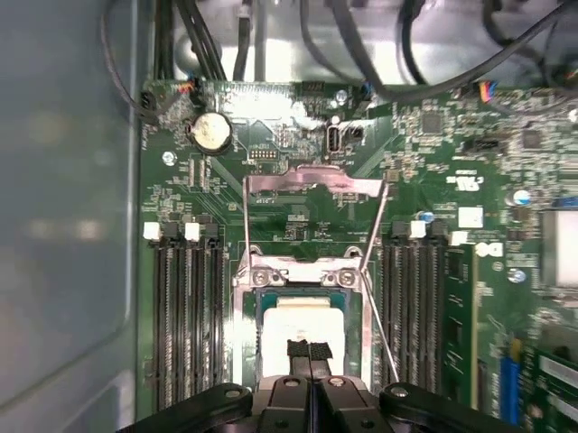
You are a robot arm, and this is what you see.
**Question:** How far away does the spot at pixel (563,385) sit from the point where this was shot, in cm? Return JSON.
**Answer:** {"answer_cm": 16.1}

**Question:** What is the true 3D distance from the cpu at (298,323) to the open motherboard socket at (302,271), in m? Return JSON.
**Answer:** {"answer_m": 0.028}

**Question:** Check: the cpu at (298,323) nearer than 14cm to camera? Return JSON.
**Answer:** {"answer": false}

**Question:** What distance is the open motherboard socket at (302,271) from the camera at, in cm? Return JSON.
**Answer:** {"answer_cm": 19.5}

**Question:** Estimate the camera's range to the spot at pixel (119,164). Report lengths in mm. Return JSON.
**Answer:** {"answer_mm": 180}

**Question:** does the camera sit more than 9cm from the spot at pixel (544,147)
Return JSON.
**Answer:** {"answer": true}

